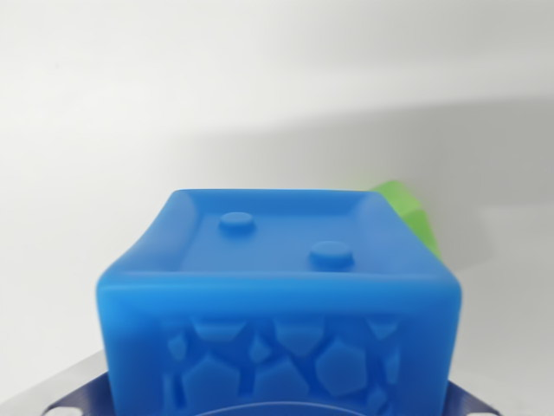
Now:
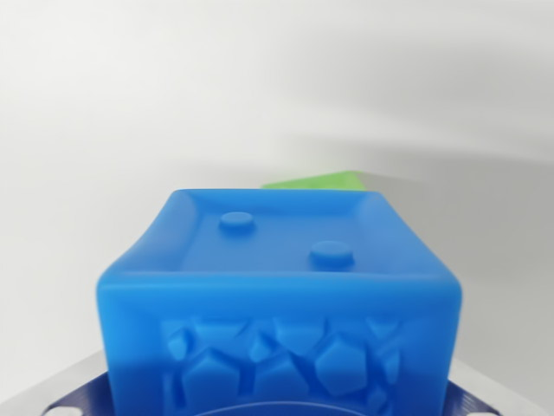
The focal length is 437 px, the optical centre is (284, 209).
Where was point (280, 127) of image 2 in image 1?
[315, 157]
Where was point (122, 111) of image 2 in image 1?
[167, 179]
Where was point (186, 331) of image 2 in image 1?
moved
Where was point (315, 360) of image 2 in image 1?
moved
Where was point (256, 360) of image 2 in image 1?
moved
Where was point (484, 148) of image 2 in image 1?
[520, 126]
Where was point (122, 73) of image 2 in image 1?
[159, 145]
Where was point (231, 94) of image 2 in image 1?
[262, 138]
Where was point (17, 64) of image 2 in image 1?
[64, 161]
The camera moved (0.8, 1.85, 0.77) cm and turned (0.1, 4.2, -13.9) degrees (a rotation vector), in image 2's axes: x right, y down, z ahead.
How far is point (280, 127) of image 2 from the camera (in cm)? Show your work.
Match in image 1: (315, 157)
Lens distortion: small
With the camera's turn undone = (315, 157) rotated by (-0.1, -4.2, 13.9) degrees = (295, 163)
Shift in y = 163 - 127 = 36 px
Pixels from centre = 163 - 209 = -46 px
Depth = (focal length * move down - pixels from centre * move ahead) / shift = (437 * 1.85 - (-46) * 0.77) / 36 = (808.45 - (-35.42)) / 36 = 843.87 / 36 = 23.4 cm
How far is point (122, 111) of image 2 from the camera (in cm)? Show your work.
Match in image 1: (167, 179)
Lens distortion: small
With the camera's turn undone = (167, 179) rotated by (-0.1, -4.2, 13.9) degrees = (143, 147)
Shift in y = 147 - 111 = 36 px
Pixels from centre = 147 - 209 = -62 px
Depth = (focal length * move down - pixels from centre * move ahead) / shift = (437 * 1.85 - (-62) * 0.77) / 36 = (808.45 - (-47.74)) / 36 = 856.19 / 36 = 23.8 cm
